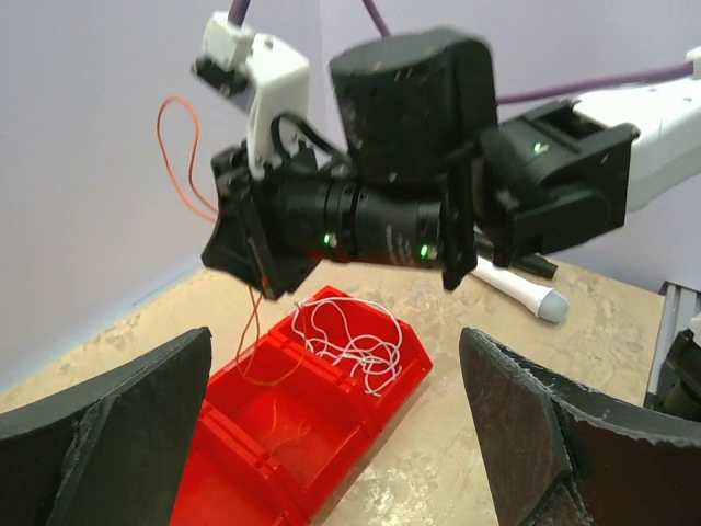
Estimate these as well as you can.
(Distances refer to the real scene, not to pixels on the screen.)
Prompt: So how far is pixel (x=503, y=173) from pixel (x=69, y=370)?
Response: ~646 millimetres

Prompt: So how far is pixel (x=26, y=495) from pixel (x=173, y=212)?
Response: ~732 millimetres

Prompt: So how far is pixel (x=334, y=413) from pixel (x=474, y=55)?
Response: ~425 millimetres

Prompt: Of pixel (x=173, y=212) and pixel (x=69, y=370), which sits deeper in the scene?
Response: pixel (x=173, y=212)

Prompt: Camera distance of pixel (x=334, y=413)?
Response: ~505 millimetres

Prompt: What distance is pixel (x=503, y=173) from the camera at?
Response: ~209 millimetres

